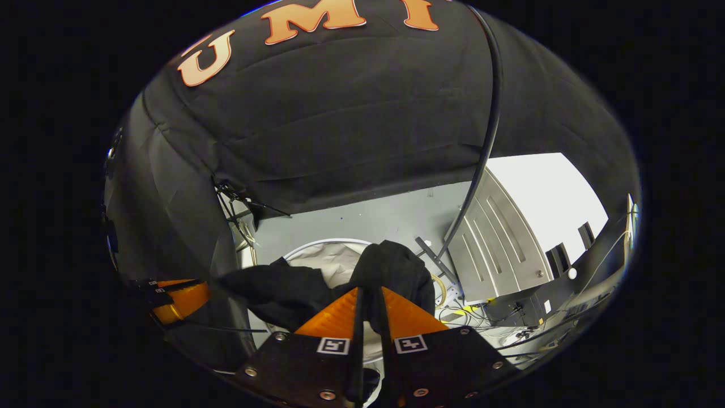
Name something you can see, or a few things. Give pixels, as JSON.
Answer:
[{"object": "garment", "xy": [391, 266]}, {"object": "hamper", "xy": [328, 252]}]

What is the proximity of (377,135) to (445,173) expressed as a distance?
1.965ft

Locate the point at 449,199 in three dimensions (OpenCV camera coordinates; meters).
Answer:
(0.596, -0.068, 1.167)

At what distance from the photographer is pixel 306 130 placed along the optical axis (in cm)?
69.3

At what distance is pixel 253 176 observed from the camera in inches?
32.72

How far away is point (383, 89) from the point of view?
59.3cm

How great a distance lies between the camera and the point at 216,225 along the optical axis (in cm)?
74.5

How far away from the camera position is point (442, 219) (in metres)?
1.10

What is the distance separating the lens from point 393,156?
934 mm

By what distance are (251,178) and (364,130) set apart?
65.9 cm

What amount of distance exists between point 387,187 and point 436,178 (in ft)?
1.17

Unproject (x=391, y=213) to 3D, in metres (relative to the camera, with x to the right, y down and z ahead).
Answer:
(0.176, 0.037, 1.152)

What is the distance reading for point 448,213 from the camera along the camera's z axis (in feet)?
3.66

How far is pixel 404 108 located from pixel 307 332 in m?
0.88

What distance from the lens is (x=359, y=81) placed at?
0.54 metres

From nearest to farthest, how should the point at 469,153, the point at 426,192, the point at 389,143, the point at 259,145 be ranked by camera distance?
the point at 259,145, the point at 389,143, the point at 469,153, the point at 426,192

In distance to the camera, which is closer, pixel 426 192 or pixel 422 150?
pixel 422 150

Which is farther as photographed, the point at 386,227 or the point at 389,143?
the point at 386,227
